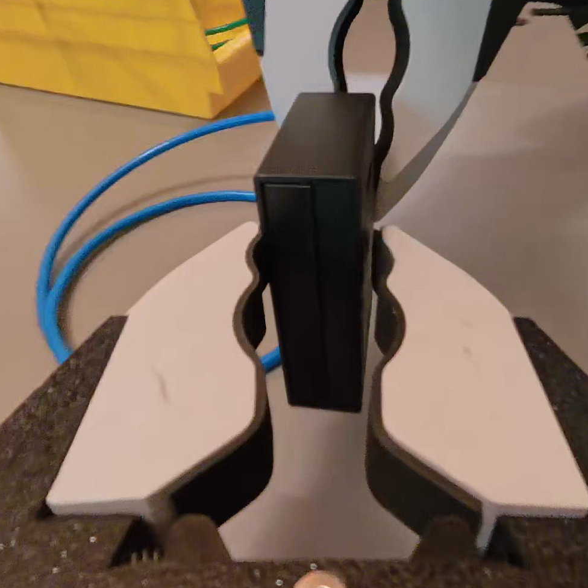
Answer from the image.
Q1. Find the depth of the spot at column 143, row 232. I need it in cm.
A1. 29.6 cm.

Q2. Is the spot at column 451, row 463 farther from the camera than the spot at column 33, row 295, or is it the other way around?
A2. The spot at column 33, row 295.

Q3. Is it more than 20 cm from the camera to the black switch at pixel column 317, row 250?
A3. No.

Q4. Give the depth of the spot at column 452, row 346 relative to the camera. I need it in cm.
A4. 8.5 cm.

Q5. closer to camera: the spot at column 349, row 191 or the spot at column 439, row 70?
A5. The spot at column 349, row 191.

Q6. Find the depth of the spot at column 485, row 241. I need it in cm.
A6. 27.2 cm.

Q7. How far off is the spot at column 33, row 295 from the black switch at pixel column 317, row 250? I need it in cm.
A7. 20.8 cm.

